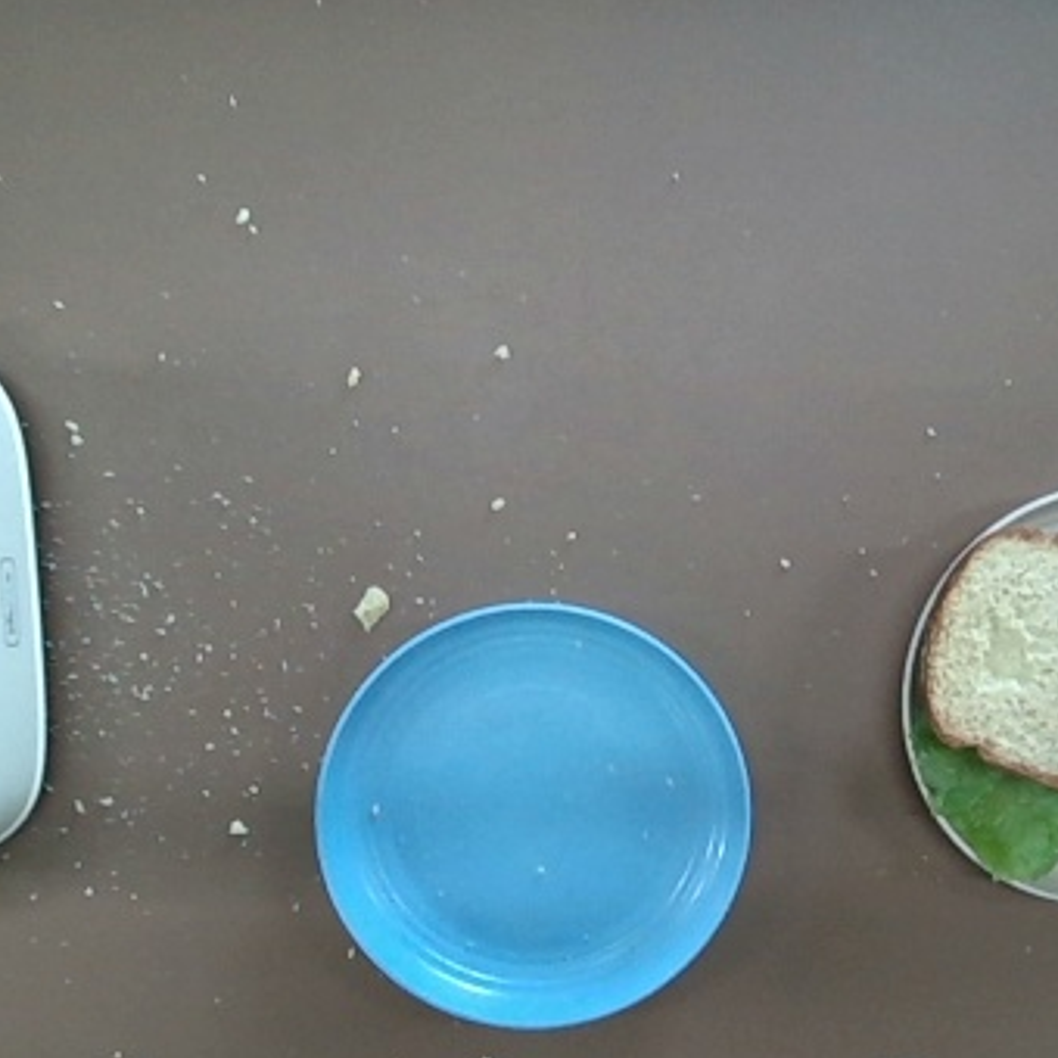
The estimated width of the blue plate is 7.7 inches.
